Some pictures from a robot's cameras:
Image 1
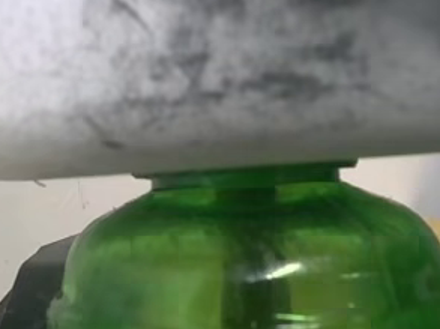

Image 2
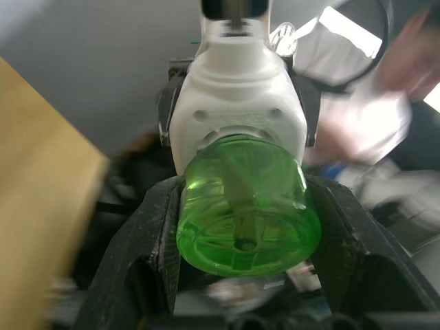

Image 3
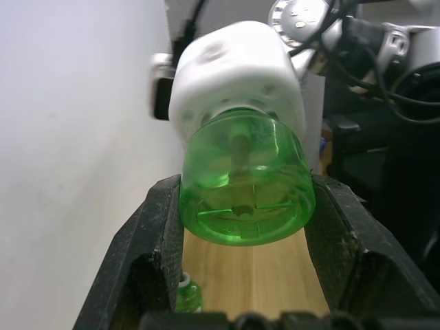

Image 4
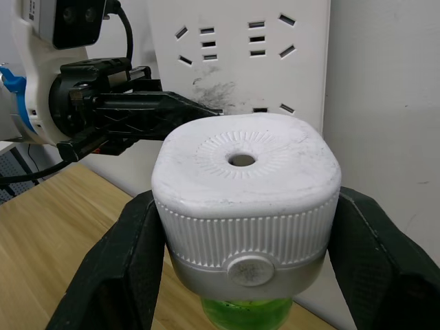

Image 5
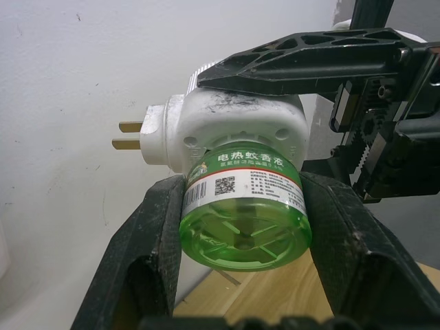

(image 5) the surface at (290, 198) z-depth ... 7.7 centimeters
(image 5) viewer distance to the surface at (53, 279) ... 25.3 centimeters
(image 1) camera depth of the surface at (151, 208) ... 6.4 centimeters
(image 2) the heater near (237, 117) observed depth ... 9.9 centimeters
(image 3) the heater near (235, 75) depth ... 9.4 centimeters
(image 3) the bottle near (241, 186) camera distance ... 7.4 centimeters
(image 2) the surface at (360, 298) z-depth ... 6.4 centimeters
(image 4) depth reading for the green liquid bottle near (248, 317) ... 9.2 centimeters
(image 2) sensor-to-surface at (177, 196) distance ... 8.3 centimeters
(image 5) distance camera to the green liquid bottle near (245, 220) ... 7.5 centimeters
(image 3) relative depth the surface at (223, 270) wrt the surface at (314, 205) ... 30.6 centimeters
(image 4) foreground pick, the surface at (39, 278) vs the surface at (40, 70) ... The surface at (40, 70)
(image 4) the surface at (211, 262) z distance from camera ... 7.5 centimeters
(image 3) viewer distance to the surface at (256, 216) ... 8.3 centimeters
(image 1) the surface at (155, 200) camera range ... 6.5 centimeters
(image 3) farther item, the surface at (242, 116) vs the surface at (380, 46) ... The surface at (380, 46)
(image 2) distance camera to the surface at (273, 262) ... 8.1 centimeters
